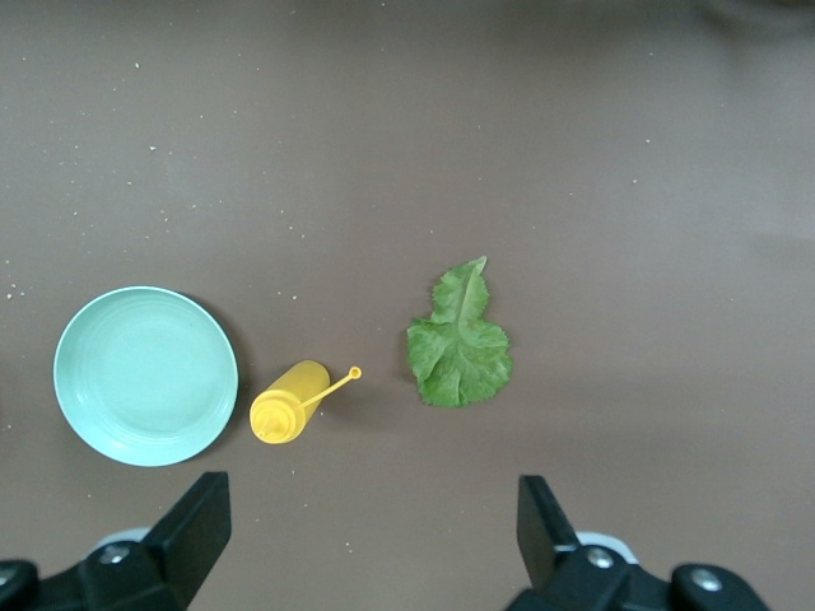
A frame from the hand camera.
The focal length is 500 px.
If the yellow squeeze bottle at pixel [282, 410] started tipping sideways toward the leaf, which side of the yellow squeeze bottle at pixel [282, 410], left or right as the camera sees it, would need a brace? right
Counting objects from the left edge of the photo, would the leaf be counted before the yellow squeeze bottle at pixel [282, 410]? no
